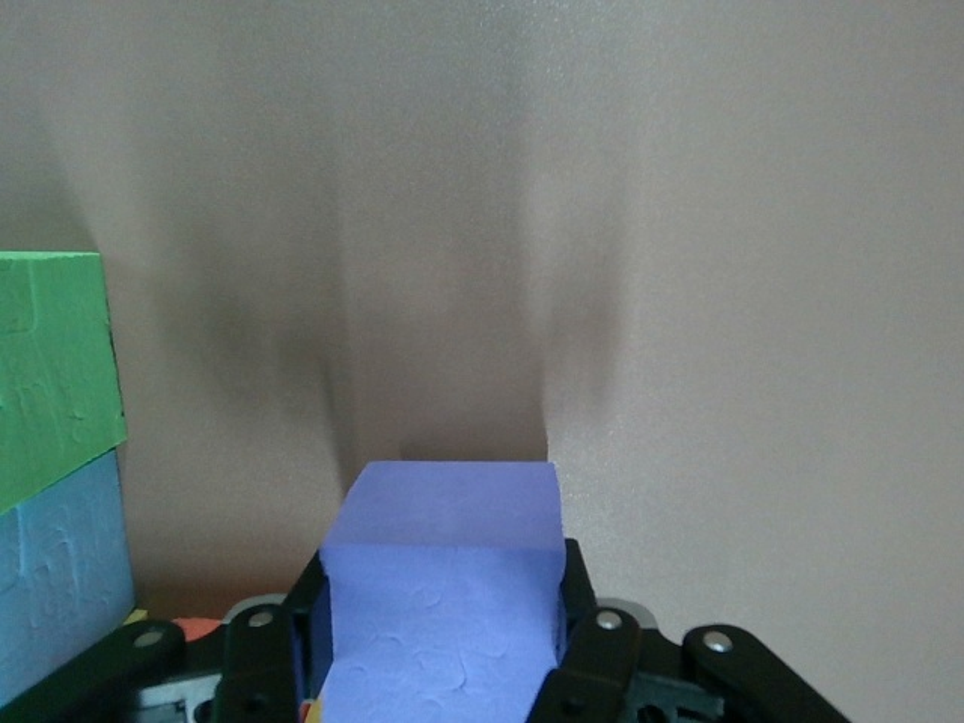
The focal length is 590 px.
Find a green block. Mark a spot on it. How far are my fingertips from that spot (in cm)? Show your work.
Where the fingertips would meet: at (450, 588), depth ≈ 16.4 cm
Green block: at (51, 371), depth ≈ 16.0 cm
Ahead = object depth - fingertip depth = 16.0 - 16.4 = -0.4 cm
Right of the fingertips ≈ -11.0 cm
Down from the fingertips ≈ -6.1 cm
Distance = √(ahead² + right² + down²) = √((-0.4)² + (-11.0)² + (-6.1)²) = 12.6 cm
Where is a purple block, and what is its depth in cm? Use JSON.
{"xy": [440, 595], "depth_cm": 13.0}
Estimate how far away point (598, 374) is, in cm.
18.7
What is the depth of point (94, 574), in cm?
18.4
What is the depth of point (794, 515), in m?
0.20
